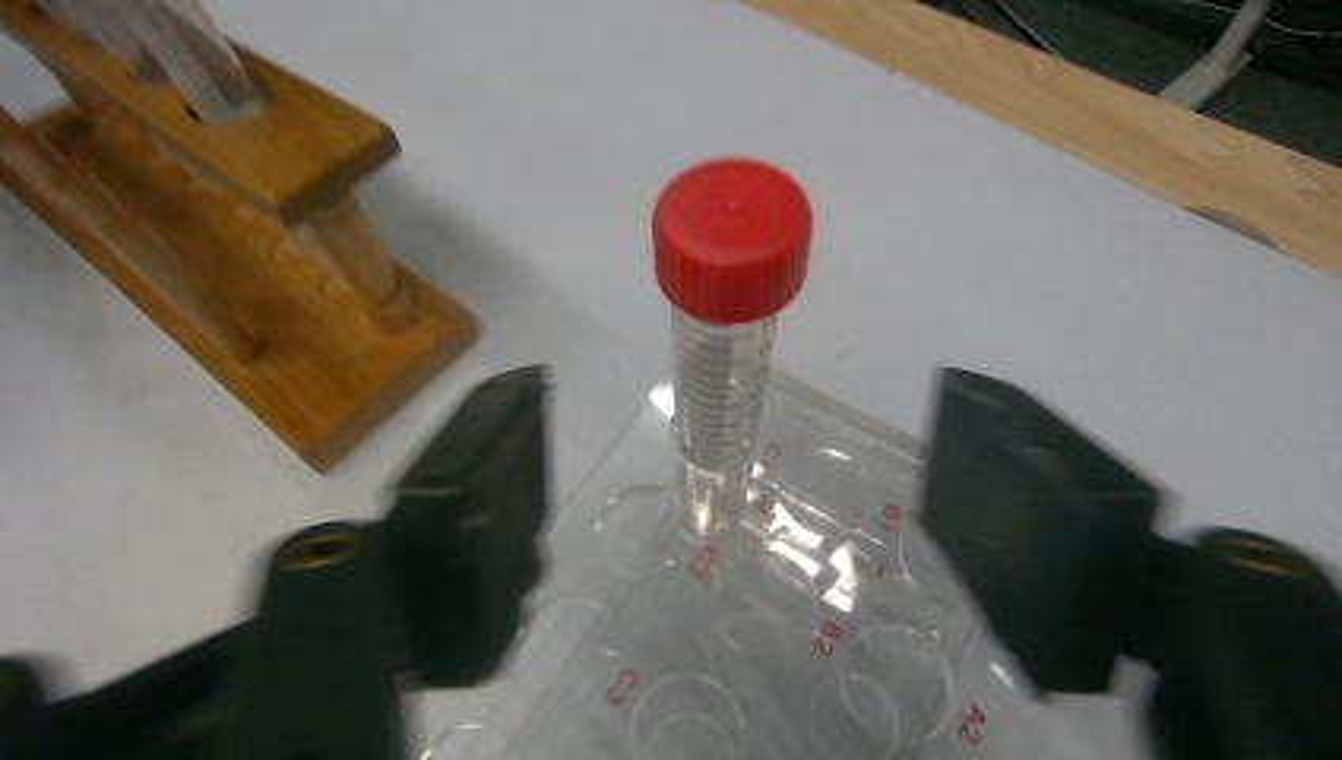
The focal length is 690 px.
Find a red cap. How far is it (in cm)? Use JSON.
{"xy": [732, 210], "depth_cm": 8.7}
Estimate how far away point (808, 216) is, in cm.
8.7
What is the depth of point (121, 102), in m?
0.18
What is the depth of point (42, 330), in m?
0.25
